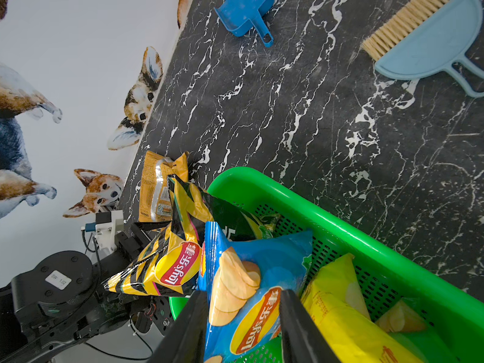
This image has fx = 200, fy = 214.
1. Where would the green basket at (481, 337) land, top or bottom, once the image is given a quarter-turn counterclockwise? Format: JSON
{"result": "top"}
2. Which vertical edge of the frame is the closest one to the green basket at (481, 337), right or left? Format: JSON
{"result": "right"}
